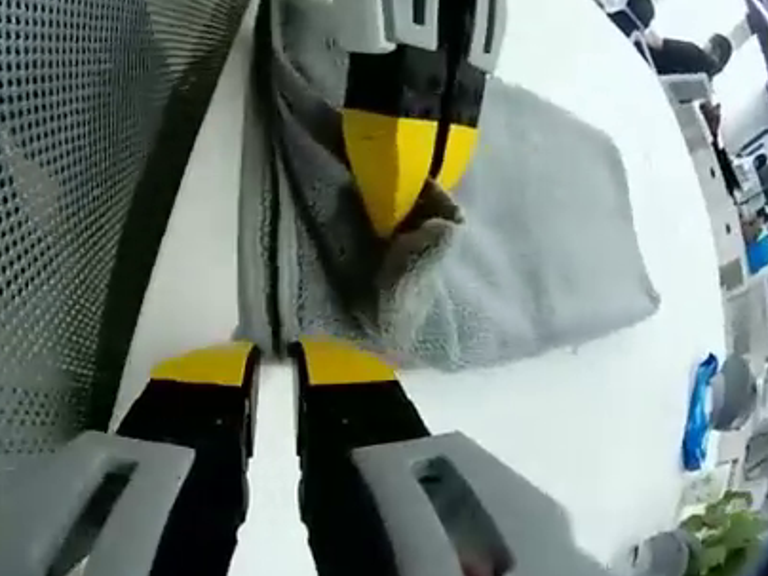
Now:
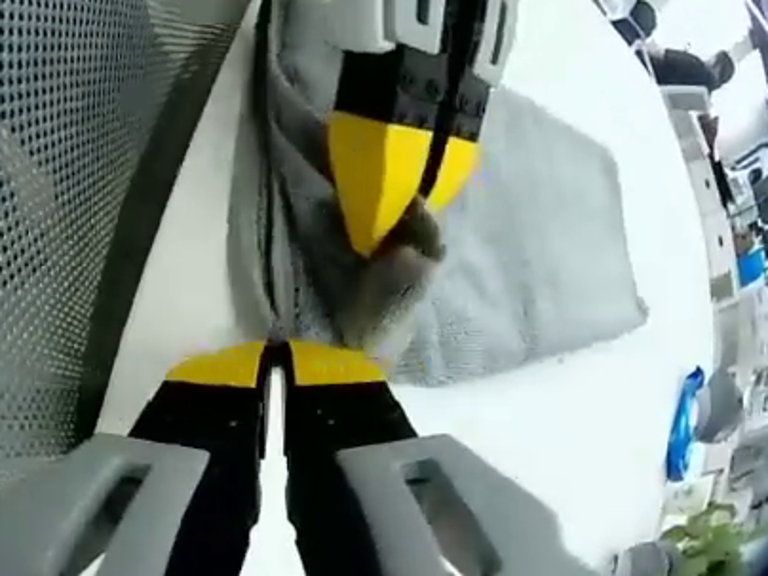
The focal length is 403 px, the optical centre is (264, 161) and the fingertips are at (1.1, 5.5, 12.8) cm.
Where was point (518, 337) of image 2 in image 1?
[529, 325]
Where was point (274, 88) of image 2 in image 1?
[282, 79]
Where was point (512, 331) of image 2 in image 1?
[523, 319]
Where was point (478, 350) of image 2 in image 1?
[490, 338]
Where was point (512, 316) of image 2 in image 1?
[522, 304]
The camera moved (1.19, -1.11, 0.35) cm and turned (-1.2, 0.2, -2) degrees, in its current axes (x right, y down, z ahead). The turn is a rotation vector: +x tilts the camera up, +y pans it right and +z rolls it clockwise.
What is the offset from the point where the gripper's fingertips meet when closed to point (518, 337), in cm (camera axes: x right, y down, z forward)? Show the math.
Same point in image 1: (529, 325)
Lens distortion: too large to triangulate
Estimated depth ≈ 16.7 cm
Right of the camera ≈ 13.4 cm
Down from the camera ≈ 9.3 cm
From the fingertips = (right, down, depth) - fingertips = (13.4, 9.3, 16.7) - (1.1, 5.5, 12.8) = (12.3, 3.8, 3.9) cm
Would the fingertips close on that exact spot? no
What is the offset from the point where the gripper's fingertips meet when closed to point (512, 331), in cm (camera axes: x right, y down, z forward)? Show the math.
Same point in image 1: (523, 319)
Lens distortion: too large to triangulate
Estimated depth ≈ 16.8 cm
Right of the camera ≈ 13.0 cm
Down from the camera ≈ 8.9 cm
From the fingertips = (right, down, depth) - fingertips = (13.0, 8.9, 16.8) - (1.1, 5.5, 12.8) = (11.9, 3.4, 4.0) cm
Would the fingertips close on that exact spot? no
